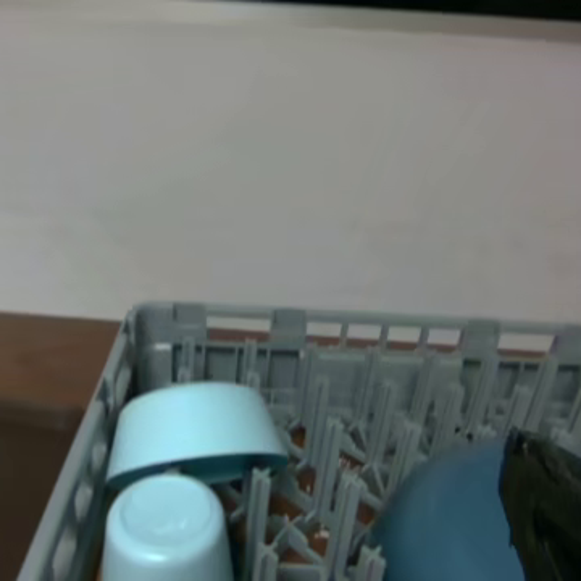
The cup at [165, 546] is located 164mm from the end effector's fingertips.
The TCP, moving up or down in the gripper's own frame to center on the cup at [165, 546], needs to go 132mm down.
